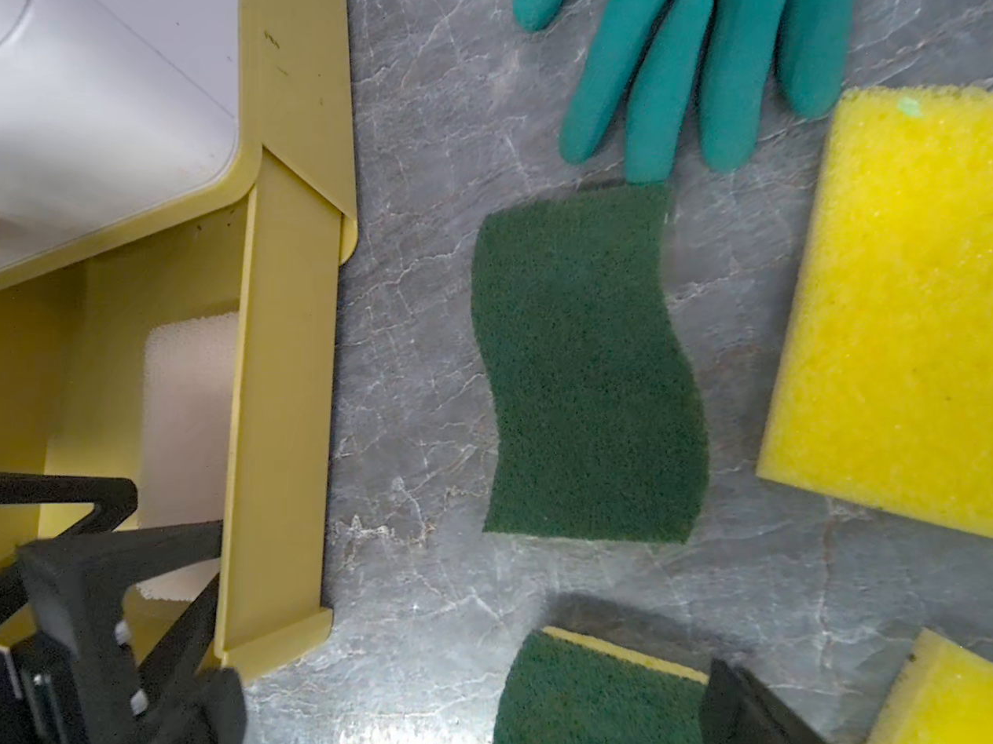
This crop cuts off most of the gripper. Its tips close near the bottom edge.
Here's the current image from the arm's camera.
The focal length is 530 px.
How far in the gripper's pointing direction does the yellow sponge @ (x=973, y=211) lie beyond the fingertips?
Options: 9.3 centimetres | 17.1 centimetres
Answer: 9.3 centimetres
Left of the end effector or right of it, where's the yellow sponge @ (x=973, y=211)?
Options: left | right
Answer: right
